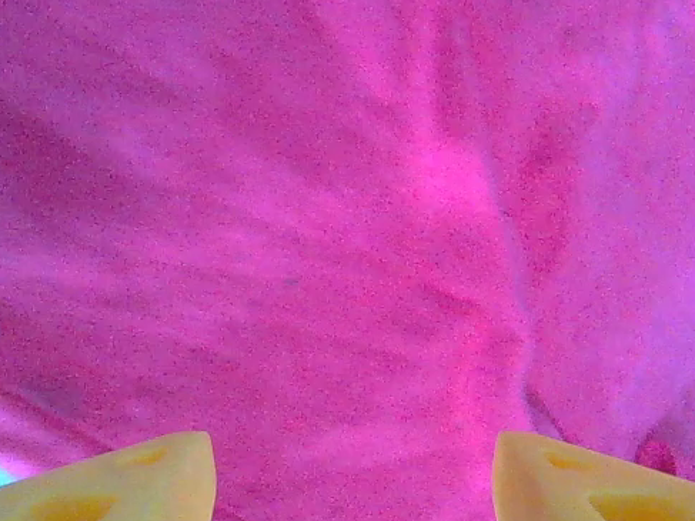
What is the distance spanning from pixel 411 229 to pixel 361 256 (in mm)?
21

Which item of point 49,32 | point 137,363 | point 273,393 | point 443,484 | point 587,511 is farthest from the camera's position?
point 443,484

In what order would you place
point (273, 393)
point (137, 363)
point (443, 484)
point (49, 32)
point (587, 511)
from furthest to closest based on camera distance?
point (443, 484), point (273, 393), point (137, 363), point (49, 32), point (587, 511)

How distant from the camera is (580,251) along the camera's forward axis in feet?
0.776

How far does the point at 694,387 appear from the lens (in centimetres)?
33.9

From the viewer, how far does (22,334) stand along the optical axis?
0.122m

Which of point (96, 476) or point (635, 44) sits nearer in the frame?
point (96, 476)

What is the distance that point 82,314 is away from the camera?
0.419 feet

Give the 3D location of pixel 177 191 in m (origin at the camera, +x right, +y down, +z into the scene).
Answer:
(-0.041, -0.016, 0.134)

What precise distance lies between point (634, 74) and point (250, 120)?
17.5 centimetres

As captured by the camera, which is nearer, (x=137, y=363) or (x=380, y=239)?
(x=137, y=363)

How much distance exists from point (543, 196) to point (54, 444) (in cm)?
17.9

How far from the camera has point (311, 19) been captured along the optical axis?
5.64 inches

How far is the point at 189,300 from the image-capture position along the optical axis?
5.59 inches

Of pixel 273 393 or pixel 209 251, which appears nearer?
pixel 209 251

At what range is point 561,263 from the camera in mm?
231

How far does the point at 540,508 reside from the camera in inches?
2.86

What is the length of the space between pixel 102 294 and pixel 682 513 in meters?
0.118

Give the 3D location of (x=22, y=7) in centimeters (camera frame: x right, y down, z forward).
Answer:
(-6.4, -5.0, 10.8)

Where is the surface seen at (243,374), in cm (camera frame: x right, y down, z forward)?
(-2.9, 3.2, 15.6)

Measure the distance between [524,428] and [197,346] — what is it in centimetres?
15.3

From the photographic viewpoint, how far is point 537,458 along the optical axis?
78 millimetres

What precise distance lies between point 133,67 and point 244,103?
27 millimetres
